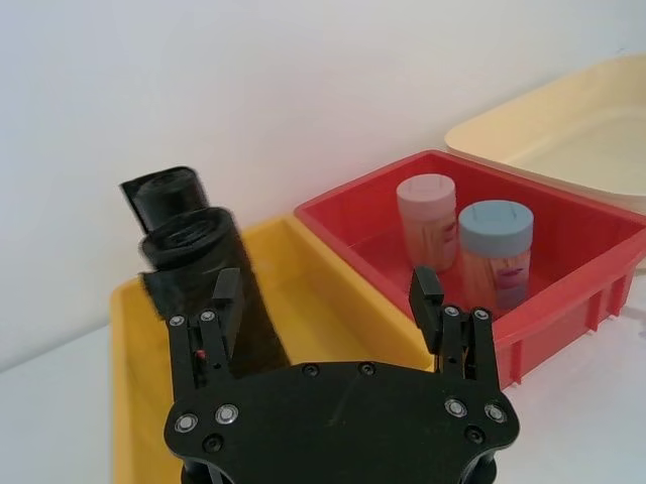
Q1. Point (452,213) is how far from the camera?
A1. About 36.7 centimeters.

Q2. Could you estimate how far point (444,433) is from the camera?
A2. About 10.1 centimeters.

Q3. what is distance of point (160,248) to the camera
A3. About 19.8 centimeters.

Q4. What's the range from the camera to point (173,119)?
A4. About 37.4 centimeters.

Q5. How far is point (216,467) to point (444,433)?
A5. About 5.7 centimeters.

